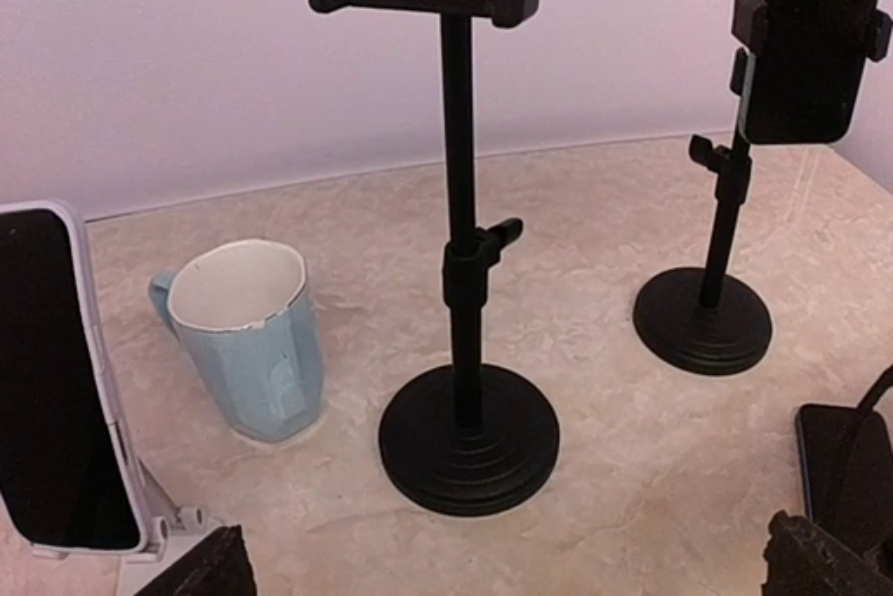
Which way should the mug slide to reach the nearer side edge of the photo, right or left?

Left

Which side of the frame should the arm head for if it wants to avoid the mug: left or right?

Right

